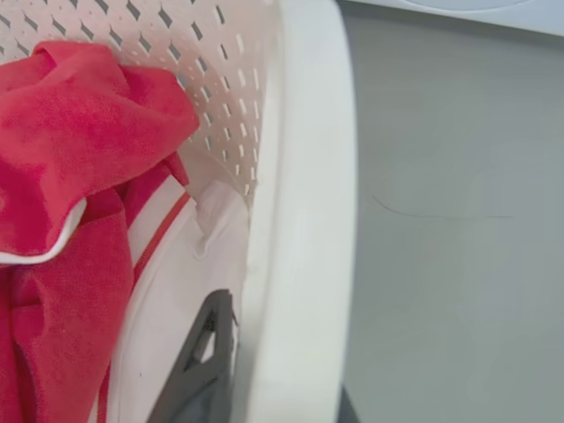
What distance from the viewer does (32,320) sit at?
0.463 ft

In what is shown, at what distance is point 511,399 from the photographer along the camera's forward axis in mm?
205

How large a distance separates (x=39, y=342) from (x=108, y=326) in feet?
0.08

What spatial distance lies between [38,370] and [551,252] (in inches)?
8.84

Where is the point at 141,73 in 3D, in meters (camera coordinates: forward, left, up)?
(0.179, 0.054, 0.053)

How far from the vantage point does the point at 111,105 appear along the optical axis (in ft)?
0.49

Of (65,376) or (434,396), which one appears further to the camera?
(434,396)

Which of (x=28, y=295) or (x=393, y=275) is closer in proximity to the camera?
(x=28, y=295)

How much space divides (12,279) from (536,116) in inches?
9.84

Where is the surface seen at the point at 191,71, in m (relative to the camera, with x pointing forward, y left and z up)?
(0.177, 0.034, 0.053)

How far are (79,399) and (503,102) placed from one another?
24.2cm

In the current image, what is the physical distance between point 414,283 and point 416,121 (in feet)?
0.28

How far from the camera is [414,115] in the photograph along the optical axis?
252 mm

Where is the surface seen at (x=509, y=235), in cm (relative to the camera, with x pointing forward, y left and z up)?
(22.8, -10.8, -1.2)

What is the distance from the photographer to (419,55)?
262mm

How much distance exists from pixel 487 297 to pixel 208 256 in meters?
0.13

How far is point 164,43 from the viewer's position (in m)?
0.17

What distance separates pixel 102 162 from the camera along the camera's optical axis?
0.15m

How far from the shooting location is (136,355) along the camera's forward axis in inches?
6.58

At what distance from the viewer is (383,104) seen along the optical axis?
0.25 m

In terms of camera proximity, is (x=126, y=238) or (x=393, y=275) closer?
(x=126, y=238)
